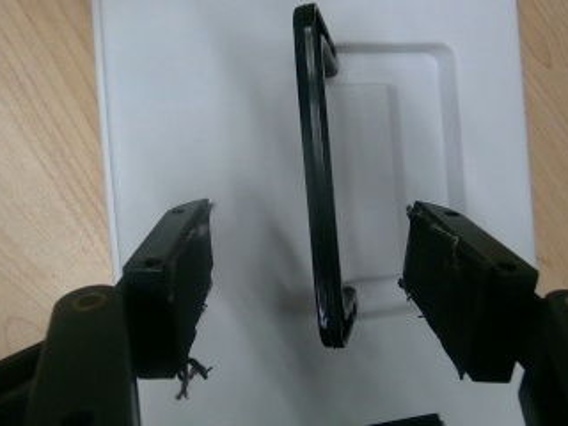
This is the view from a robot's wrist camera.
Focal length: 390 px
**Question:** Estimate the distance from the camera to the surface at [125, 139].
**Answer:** Approx. 14.0 cm

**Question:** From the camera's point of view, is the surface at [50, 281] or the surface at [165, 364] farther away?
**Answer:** The surface at [50, 281]

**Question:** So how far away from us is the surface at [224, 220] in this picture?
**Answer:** Approx. 14.6 cm

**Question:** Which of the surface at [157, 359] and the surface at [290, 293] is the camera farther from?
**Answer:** The surface at [290, 293]

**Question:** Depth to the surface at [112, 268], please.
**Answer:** Approx. 16.0 cm

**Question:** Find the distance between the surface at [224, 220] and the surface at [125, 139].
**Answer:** Approx. 4.7 cm

